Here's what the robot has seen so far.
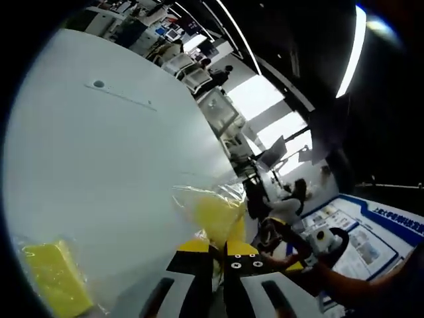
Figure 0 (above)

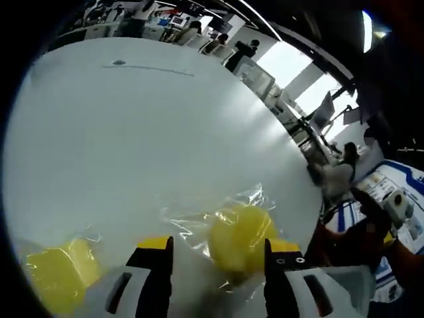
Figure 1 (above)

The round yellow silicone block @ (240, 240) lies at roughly 144 millimeters from the camera.
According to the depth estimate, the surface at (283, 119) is 1625 millimeters from the camera.
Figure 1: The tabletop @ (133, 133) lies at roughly 151 millimeters from the camera.
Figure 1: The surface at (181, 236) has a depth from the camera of 126 millimeters.
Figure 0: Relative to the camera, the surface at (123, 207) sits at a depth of 186 millimeters.
